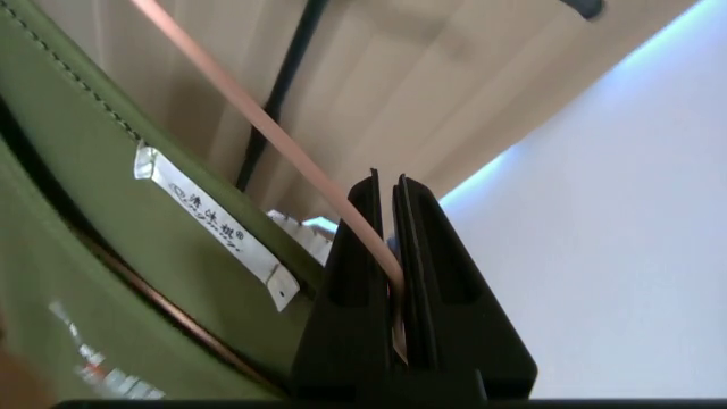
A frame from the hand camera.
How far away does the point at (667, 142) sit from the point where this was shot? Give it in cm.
Roughly 75.7 centimetres.
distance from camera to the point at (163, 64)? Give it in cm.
Roughly 76.1 centimetres.
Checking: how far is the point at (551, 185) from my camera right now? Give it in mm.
Roughly 958 millimetres.
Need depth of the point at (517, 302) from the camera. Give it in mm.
Roughly 1010 millimetres.
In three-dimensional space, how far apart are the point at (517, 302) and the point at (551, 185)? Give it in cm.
Roughly 32.8 centimetres.
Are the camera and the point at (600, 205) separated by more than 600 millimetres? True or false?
True.
